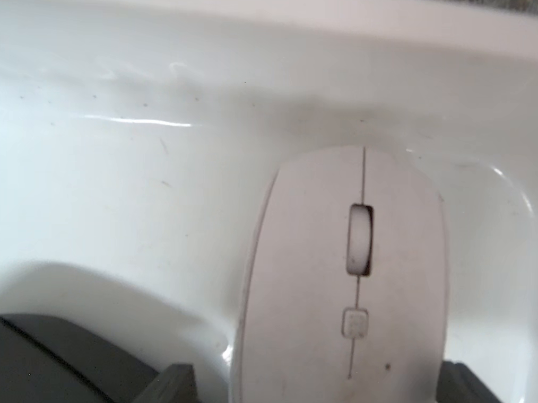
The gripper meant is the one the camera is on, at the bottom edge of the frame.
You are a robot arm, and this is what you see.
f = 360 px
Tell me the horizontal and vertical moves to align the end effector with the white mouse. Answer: 0.2 inches to the right; 0.8 inches up
